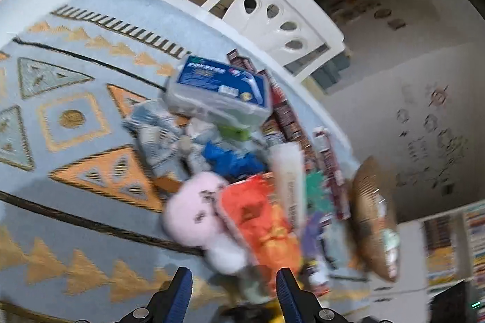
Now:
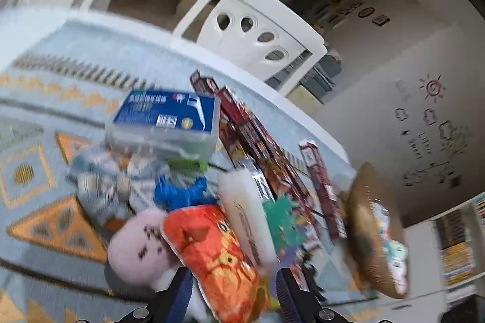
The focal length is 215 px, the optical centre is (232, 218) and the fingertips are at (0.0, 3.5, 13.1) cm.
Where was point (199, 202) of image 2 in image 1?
[249, 169]
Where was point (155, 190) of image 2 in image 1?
[205, 149]
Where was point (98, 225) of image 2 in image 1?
[154, 175]
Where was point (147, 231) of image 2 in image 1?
[205, 194]
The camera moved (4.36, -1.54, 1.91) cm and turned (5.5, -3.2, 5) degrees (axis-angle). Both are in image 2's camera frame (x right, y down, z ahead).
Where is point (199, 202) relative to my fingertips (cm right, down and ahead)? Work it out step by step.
Same point in image 1: (249, 169)
Lens distortion: small
With the camera's turn undone = (249, 169) rotated by (-5.5, 3.2, -5) degrees = (257, 188)
Shift in x = 257 - 199 = 58 px
Pixels from centre = 257 - 232 = 25 px
Depth = (focal length * move right - pixels from centre * move ahead) / shift = (215 * 4.36 - 25 * 1.91) / 58 = (937.4 - 47.75) / 58 = 889.65 / 58 = 15.3 cm
Right of the camera = (x - centre x) * depth / focal length = (199 - 232) * 15.3 / 215 = -2.3 cm
Down from the camera = (y - centre y) * depth / focal length = (202 - 218) * 15.3 / 215 = -1.1 cm
Offset = (right, down, depth) - fingertips = (-2.3, -1.1, 15.3) - (0.0, 3.5, 13.1) = (-2.3, -4.6, 2.2) cm
Is that point where the fingertips would close? no
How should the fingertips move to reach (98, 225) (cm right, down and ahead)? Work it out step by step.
Same point in image 1: (154, 175)
Lens distortion: too large to triangulate
Depth: about 12.6 cm
Right of the camera: about -9.1 cm
Down from the camera: about 0.4 cm
Offset = (right, down, depth) - fingertips = (-9.1, 0.4, 12.6) - (0.0, 3.5, 13.1) = (-9.1, -3.1, -0.5) cm
Is that point where the fingertips would close? no
